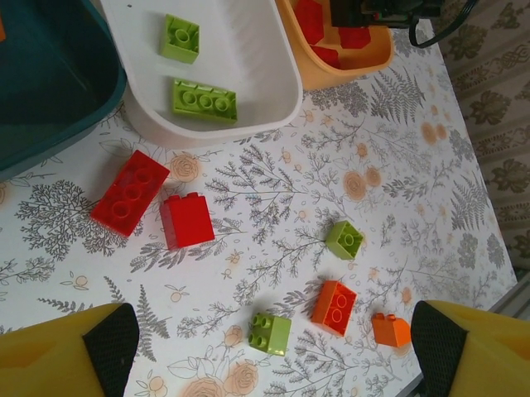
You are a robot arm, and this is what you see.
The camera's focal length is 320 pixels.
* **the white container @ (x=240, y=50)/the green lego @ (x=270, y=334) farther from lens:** The white container
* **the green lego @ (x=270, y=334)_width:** 3.5 cm
